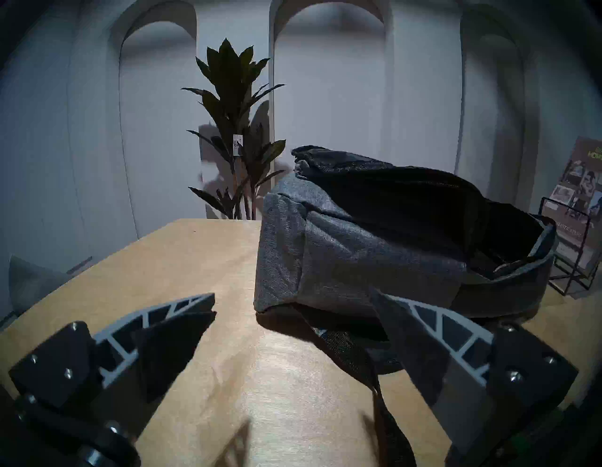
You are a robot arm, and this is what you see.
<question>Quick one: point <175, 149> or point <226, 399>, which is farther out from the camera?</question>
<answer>Point <175, 149>.</answer>
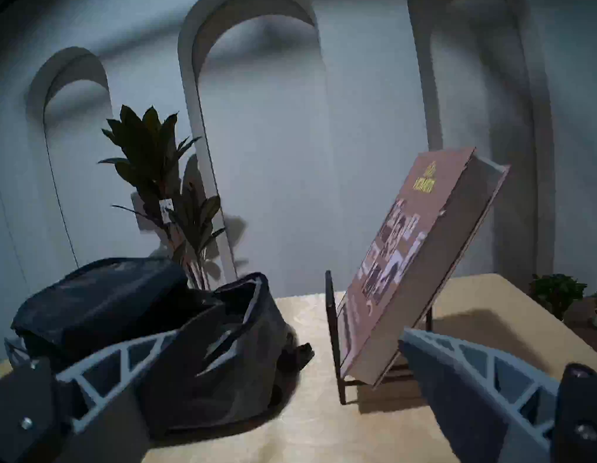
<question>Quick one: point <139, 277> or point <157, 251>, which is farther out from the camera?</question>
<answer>Point <157, 251>.</answer>
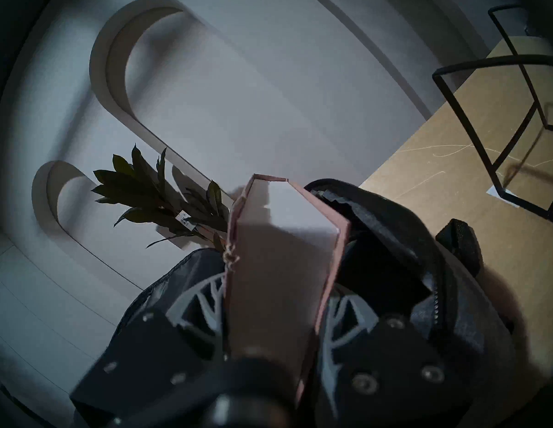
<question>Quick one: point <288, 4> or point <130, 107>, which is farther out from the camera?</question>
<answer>Point <130, 107>.</answer>
